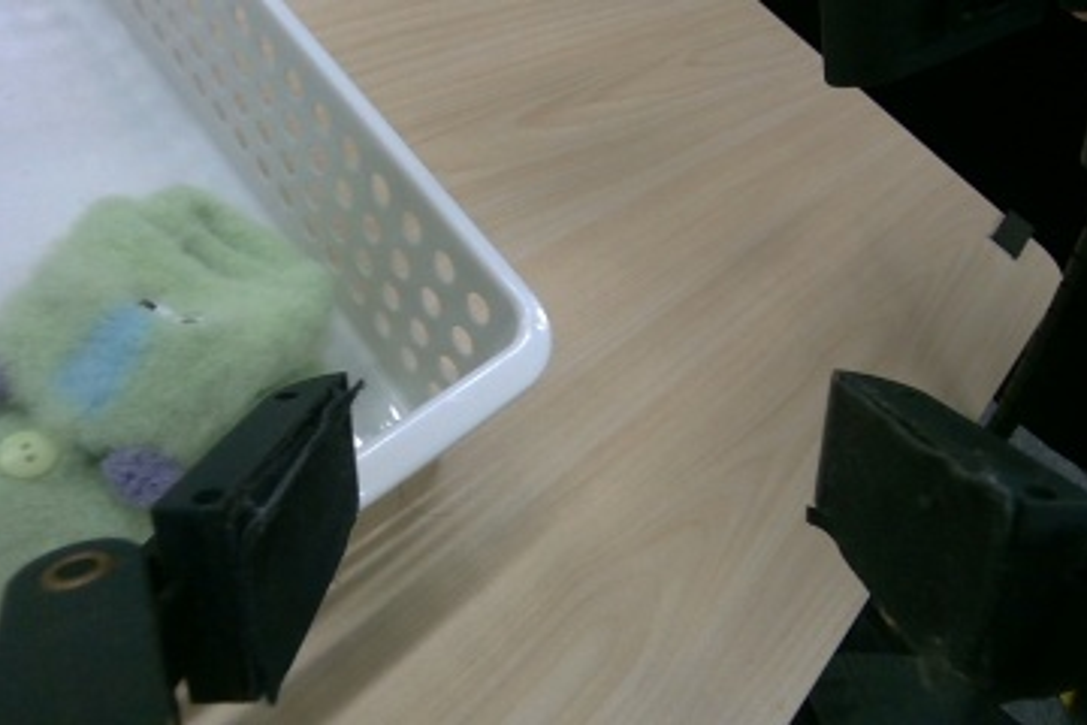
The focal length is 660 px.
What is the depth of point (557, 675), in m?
0.196
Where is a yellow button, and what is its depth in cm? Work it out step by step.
Position in the image: (28, 448)
Endpoints: (27, 430), (27, 478)
Size in pixels = 478 - 430 = 48 px
Actual size: about 1.1 cm
Distance from the camera = focal length * actual size / size in pixels = 660 * 1.1 / 48 = 15.1 cm
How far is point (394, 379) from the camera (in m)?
0.220
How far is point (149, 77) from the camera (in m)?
0.262
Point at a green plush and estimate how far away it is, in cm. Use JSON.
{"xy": [167, 315], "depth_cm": 16.6}
